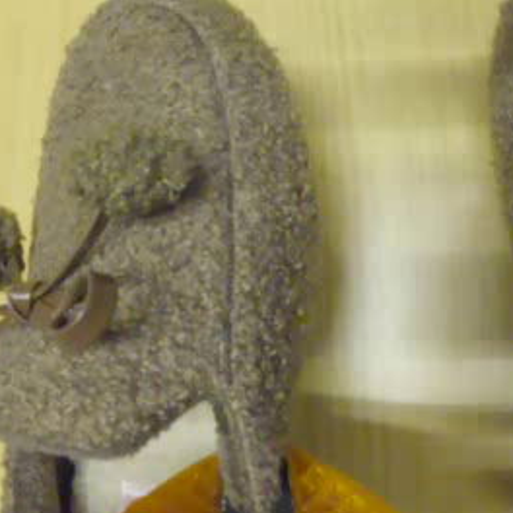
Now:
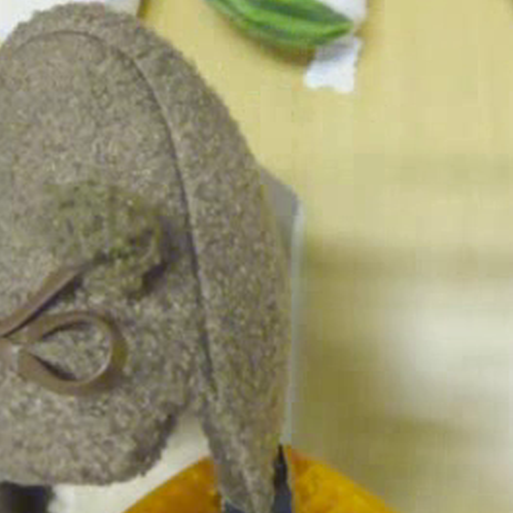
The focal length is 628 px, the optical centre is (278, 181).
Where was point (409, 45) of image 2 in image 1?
out of view
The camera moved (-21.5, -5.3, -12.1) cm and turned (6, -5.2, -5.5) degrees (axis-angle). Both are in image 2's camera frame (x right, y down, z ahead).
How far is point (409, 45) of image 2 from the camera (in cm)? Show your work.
Same point in image 1: out of view, so can't triangulate
Depth ≈ 45.6 cm
